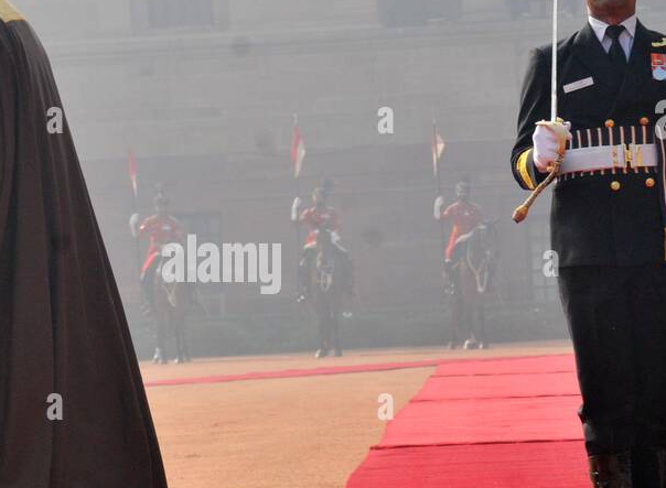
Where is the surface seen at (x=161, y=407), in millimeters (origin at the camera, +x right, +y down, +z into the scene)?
(-1575, 1500, 18022)

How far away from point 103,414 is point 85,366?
14 centimetres

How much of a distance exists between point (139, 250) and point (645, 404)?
2663 centimetres

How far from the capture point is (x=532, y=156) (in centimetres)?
632

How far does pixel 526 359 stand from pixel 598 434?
16.1m

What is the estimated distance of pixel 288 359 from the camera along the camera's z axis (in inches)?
1144

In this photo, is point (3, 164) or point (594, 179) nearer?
point (3, 164)

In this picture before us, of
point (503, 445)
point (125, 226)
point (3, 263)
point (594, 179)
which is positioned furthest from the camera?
point (125, 226)

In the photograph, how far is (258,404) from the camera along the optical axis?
17403mm

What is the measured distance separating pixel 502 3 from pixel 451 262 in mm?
11912

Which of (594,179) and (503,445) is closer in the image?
(594,179)

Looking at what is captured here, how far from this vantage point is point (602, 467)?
20.4 ft

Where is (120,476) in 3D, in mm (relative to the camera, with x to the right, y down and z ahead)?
(-557, 611, 5141)

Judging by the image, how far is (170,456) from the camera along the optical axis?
12.6 metres

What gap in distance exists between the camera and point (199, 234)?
123 ft

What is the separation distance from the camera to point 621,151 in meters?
6.28

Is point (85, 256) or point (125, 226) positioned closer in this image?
point (85, 256)

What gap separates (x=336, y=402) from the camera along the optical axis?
16740 millimetres

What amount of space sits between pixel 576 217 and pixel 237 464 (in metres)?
5.75

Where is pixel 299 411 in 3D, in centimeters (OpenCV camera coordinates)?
(-27, 136, 1599)

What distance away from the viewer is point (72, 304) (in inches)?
206

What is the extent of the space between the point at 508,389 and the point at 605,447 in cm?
996

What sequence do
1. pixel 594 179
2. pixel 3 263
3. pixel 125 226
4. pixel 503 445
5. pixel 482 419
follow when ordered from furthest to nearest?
pixel 125 226, pixel 482 419, pixel 503 445, pixel 594 179, pixel 3 263
